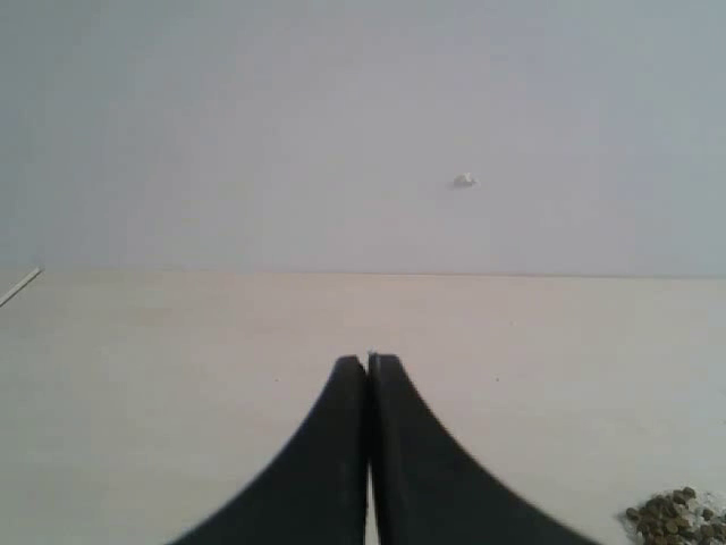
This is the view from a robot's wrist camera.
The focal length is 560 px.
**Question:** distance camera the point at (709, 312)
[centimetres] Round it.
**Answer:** The depth is 64 centimetres.

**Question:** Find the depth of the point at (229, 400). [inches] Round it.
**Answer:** 19 inches.

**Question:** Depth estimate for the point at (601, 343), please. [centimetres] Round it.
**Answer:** I'd say 57 centimetres.

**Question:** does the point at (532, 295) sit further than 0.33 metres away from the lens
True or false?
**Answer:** True

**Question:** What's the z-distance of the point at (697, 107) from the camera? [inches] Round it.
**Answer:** Roughly 24 inches.

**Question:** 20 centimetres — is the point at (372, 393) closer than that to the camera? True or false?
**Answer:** True

